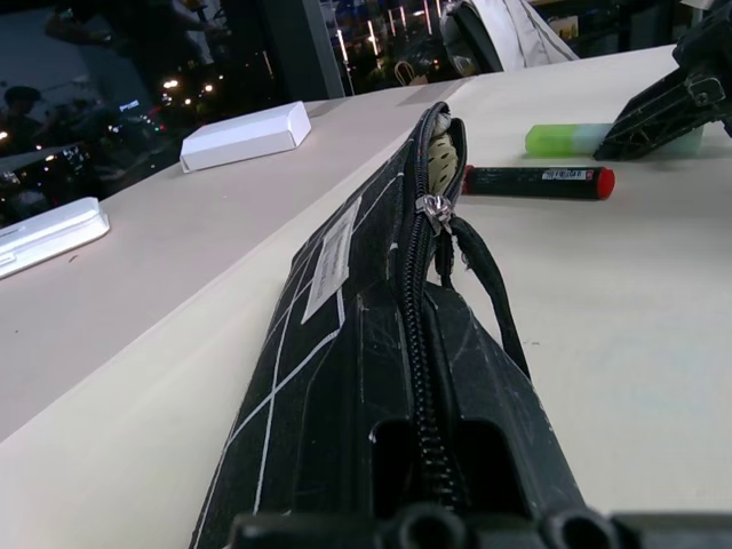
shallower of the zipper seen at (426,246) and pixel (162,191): zipper seen at (426,246)
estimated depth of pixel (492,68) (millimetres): 918
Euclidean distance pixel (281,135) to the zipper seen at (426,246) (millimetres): 510
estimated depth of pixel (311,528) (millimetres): 51
